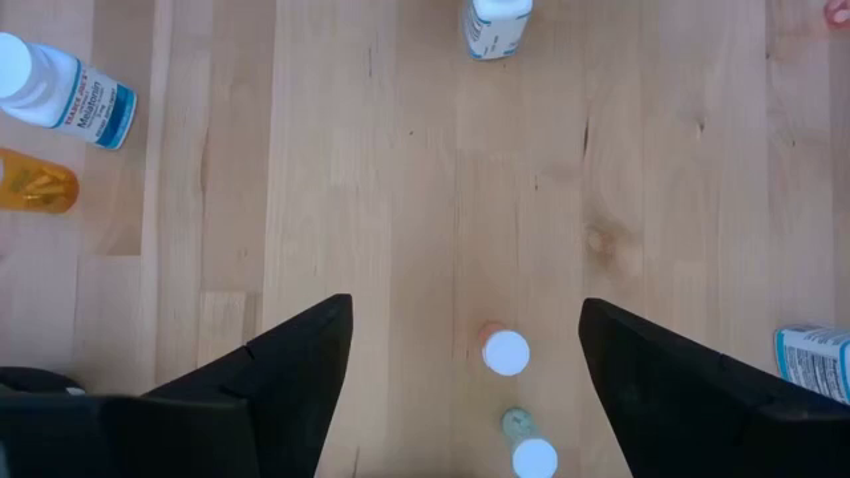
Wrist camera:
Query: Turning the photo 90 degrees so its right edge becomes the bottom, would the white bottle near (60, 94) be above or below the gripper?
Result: Above
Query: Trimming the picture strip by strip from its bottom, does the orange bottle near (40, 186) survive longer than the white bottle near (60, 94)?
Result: No
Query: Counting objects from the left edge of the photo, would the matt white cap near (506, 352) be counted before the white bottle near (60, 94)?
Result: No
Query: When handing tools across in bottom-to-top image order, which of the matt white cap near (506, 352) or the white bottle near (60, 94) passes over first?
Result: The matt white cap
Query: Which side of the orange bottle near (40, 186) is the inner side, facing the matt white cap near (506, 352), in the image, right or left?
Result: Right
